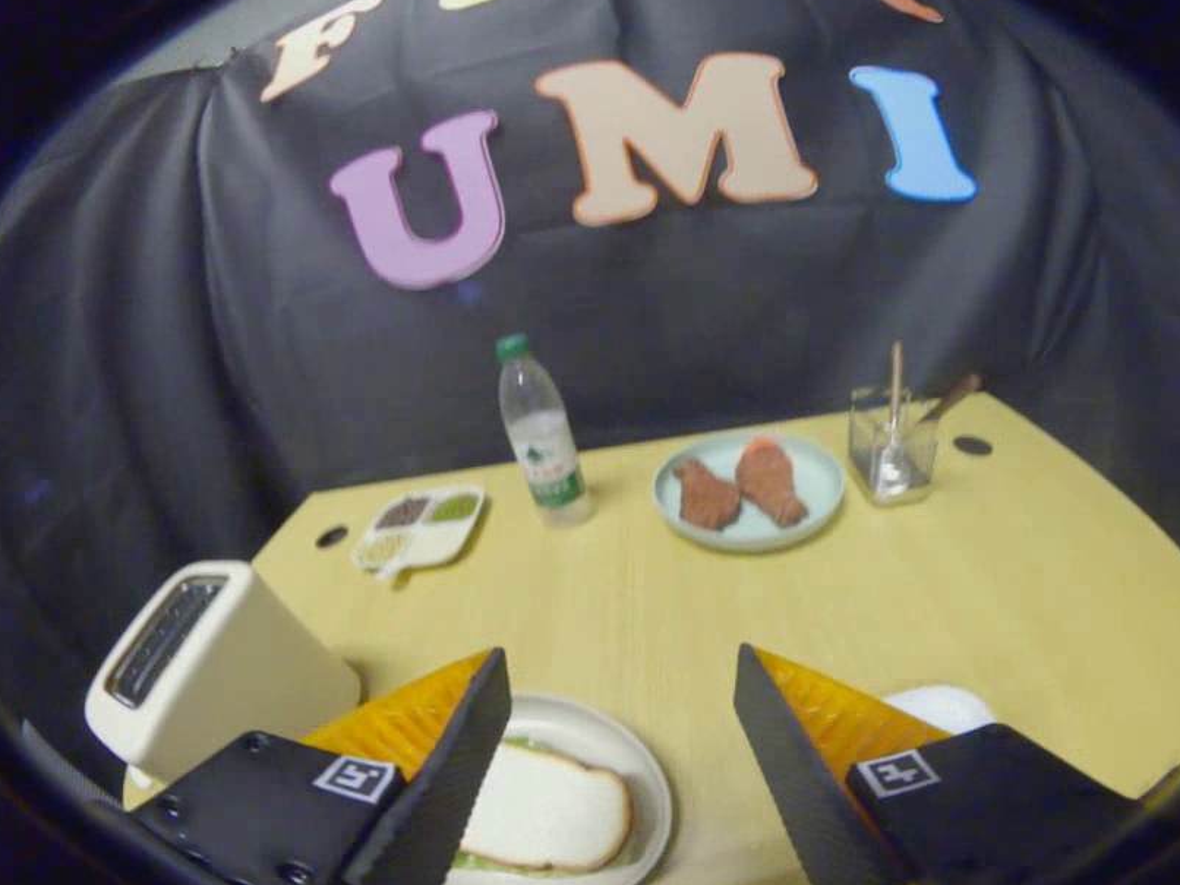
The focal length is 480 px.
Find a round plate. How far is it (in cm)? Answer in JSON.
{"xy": [756, 534], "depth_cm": 45.5}
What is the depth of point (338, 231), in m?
0.553
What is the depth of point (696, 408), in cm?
72.1
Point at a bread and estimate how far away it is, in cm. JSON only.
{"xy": [554, 812], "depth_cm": 21.5}
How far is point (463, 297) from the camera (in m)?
0.629
